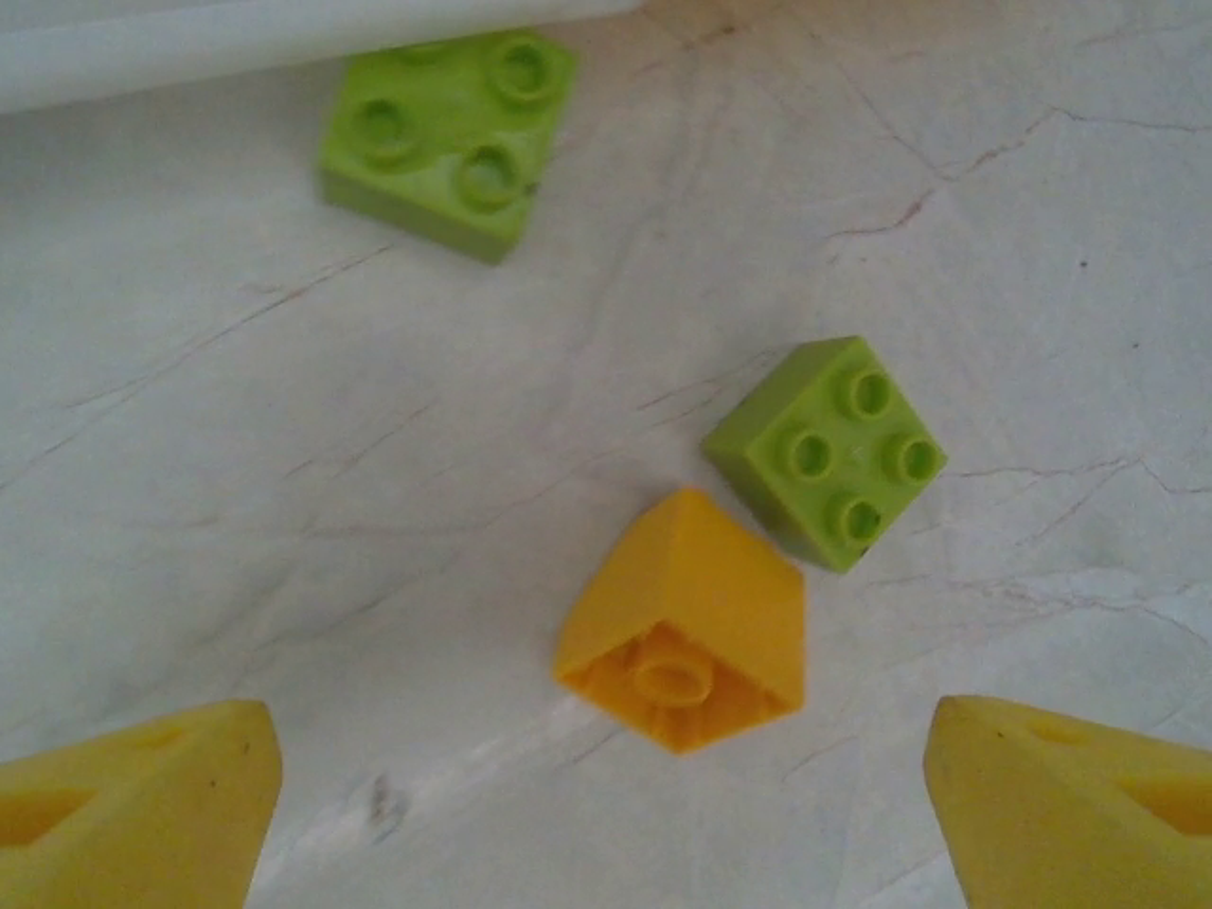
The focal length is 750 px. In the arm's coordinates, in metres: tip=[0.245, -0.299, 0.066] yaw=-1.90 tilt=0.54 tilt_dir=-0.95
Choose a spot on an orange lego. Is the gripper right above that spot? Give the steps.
Orange lego: at (684, 635)
Where the gripper would land: (514, 641)
Error right in the picture ≈ 0.024 m
Error up in the picture ≈ 0.004 m
Picture right, in the arm's axes = (cos(yaw), sin(yaw)) = (cos(-1.90), sin(-1.90)) = (-0.323, -0.946)
Picture up, in the arm's axes = (-sin(yaw), cos(yaw)) = (0.946, -0.323)
Move = error right × picture right + error up × picture up = 0.024 × (-0.323, -0.946) + 0.004 × (0.946, -0.323) = (-0.004, -0.024) m
Goal = tip + move = (0.245, -0.299) + (-0.004, -0.024) = (0.241, -0.323) m
Length of the move = √((-0.004)² + (-0.024)²) = 0.024 m
Lined up (within 0.02 m)? 0.024 ≥ 0.02, so no
